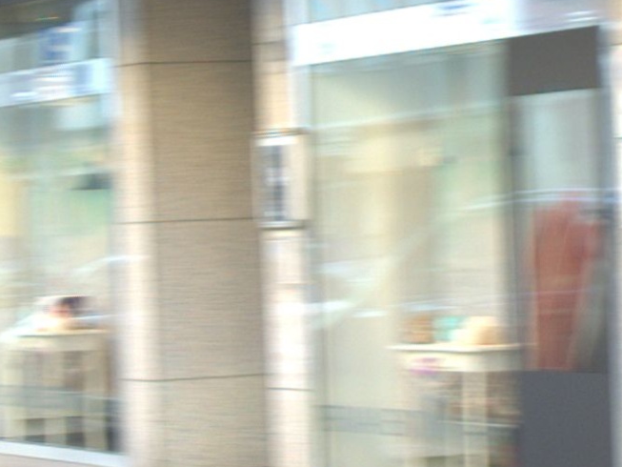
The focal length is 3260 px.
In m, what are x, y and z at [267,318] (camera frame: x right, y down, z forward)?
(-0.24, 0.47, 18.16)

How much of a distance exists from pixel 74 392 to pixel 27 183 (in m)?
1.38

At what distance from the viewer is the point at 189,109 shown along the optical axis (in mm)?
17959

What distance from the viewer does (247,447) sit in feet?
59.3

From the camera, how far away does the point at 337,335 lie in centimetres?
1621

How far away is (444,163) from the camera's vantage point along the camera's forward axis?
16431mm

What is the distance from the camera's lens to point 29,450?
65.6ft

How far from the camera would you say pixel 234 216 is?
18071 millimetres

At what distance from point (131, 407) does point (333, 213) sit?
5.74 metres

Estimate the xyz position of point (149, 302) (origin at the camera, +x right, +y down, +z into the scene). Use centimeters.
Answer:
(-90, 38, 1820)

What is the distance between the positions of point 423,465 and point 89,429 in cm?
522

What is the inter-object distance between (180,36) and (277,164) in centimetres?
91

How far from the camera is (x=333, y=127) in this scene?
1617 centimetres

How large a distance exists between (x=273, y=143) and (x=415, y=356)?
2151 millimetres

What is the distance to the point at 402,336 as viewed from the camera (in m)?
16.4

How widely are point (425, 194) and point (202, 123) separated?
6.62 feet

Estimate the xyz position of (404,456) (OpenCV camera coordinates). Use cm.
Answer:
(47, 111, 1642)

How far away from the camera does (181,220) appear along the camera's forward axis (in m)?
17.9
